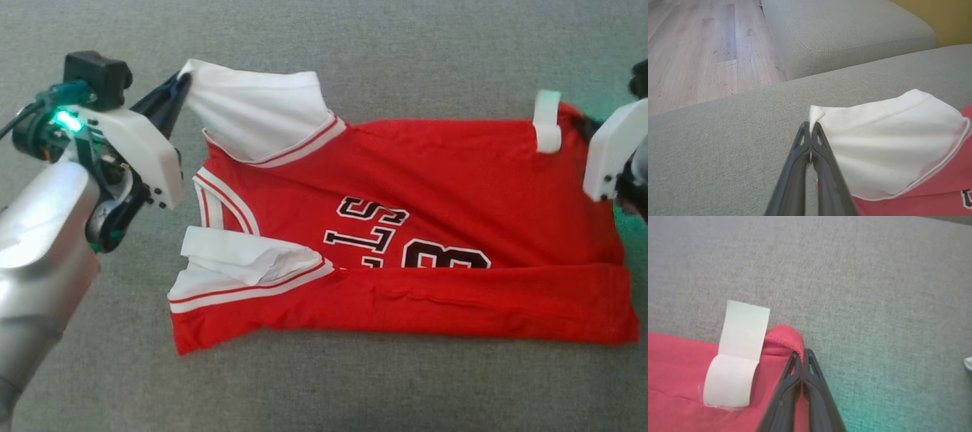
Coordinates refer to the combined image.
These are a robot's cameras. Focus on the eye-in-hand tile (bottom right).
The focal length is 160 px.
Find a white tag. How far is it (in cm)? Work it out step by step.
Position in the image: (738, 355)
Edges: (723, 406), (748, 304)
Span in pixels = sqrt((748 - 723)**2 + (406 - 304)**2) = 105 px
True span ~ 6.3 cm
Depth = focal length * true span / span in pixels = 160 * 6.3 / 105 = 9.6 cm
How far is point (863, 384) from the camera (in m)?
0.103
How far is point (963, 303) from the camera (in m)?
0.119
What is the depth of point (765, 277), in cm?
13.3
